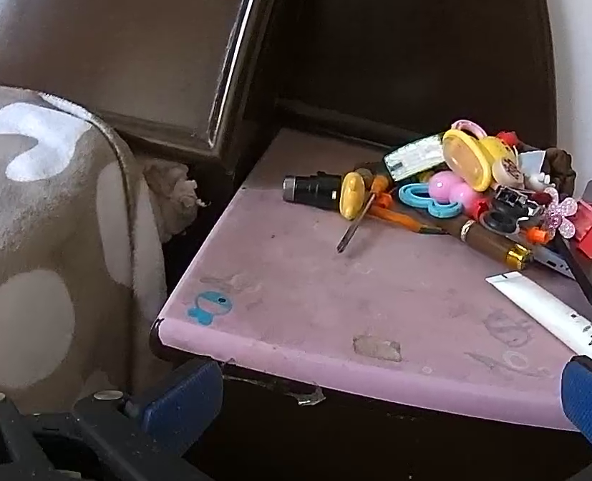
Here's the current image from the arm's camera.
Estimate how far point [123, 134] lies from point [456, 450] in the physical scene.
roughly 32.7 cm

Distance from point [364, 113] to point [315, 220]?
roughly 23.7 cm

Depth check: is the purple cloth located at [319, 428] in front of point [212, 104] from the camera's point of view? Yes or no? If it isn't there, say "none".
none

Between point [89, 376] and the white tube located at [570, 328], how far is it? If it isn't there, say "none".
roughly 29.0 cm

